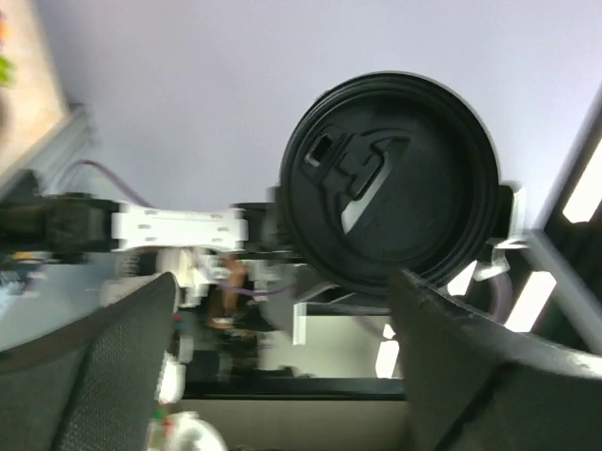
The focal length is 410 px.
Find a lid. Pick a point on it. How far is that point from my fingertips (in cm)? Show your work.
Where the fingertips would meet: at (282, 278), depth ≈ 14.9 cm
Lid: at (386, 201), depth ≈ 17.8 cm
Ahead = object depth - fingertip depth = 17.8 - 14.9 = 2.9 cm
Right of the fingertips ≈ 4.5 cm
Down from the fingertips ≈ -2.9 cm
Straight-line distance = √(ahead² + right² + down²) = √(2.9² + 4.5² + (-2.9)²) = 6.1 cm
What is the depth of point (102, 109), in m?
0.768
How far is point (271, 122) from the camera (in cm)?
77.8
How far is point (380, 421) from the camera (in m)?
3.142
